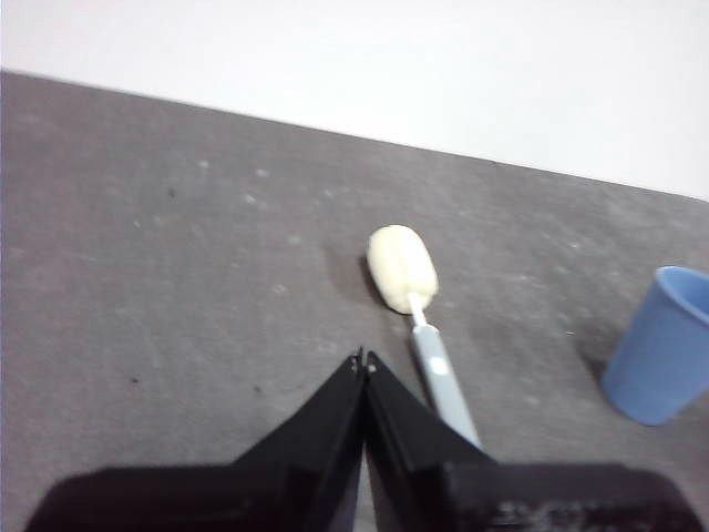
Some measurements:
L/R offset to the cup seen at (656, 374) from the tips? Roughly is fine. right 22cm
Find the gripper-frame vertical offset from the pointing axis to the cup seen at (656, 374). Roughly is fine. down 13cm
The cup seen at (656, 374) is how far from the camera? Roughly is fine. 37cm
